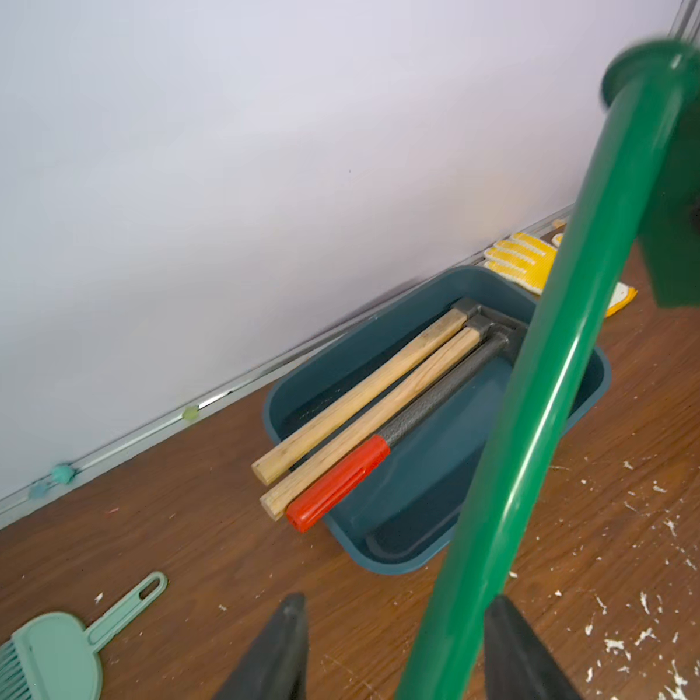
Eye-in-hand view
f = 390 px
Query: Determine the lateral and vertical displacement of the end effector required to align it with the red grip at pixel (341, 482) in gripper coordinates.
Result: The in-plane displacement from the gripper axis to the red grip at pixel (341, 482) amounts to 45 millimeters left and 149 millimeters down.
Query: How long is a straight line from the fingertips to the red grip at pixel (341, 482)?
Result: From the end effector fingertips to the red grip at pixel (341, 482) it is 266 millimeters.
